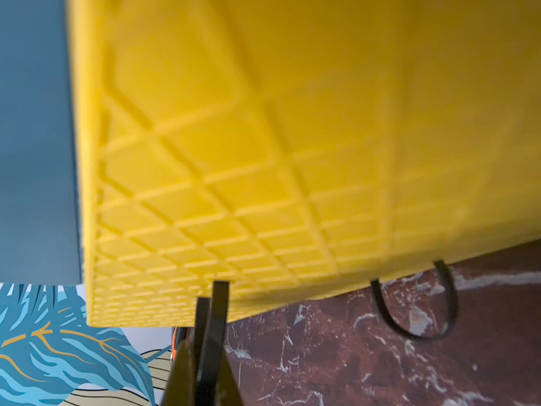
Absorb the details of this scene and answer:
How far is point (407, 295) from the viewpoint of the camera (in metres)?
0.175

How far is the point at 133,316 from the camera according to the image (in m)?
0.137

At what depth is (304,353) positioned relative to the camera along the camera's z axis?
0.772 ft

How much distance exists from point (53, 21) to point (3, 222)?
0.069 m

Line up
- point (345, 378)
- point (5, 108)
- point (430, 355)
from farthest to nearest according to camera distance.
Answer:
point (345, 378), point (430, 355), point (5, 108)

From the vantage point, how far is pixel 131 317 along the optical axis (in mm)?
137

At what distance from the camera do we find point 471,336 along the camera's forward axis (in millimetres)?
150

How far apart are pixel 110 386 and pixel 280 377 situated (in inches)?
17.80

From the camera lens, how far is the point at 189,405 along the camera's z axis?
70mm

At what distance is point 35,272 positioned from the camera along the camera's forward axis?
0.368 feet

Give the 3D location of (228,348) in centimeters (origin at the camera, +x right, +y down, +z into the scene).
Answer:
(-4.9, 14.8, 34.3)

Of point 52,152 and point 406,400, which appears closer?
point 52,152

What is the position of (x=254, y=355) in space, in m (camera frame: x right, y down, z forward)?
(-0.018, 0.130, 0.294)

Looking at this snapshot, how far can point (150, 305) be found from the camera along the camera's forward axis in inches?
4.64

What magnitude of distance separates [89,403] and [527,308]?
2.067 ft

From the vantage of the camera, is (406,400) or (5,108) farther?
(406,400)

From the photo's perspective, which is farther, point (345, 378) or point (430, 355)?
point (345, 378)

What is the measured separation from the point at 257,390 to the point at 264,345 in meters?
0.038

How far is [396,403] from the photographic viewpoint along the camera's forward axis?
175mm

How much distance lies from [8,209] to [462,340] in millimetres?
175

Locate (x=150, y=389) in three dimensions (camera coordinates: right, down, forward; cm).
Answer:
(-23.3, 33.4, 57.0)

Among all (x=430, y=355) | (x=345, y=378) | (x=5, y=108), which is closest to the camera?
(x=5, y=108)

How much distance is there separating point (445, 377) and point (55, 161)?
0.172m
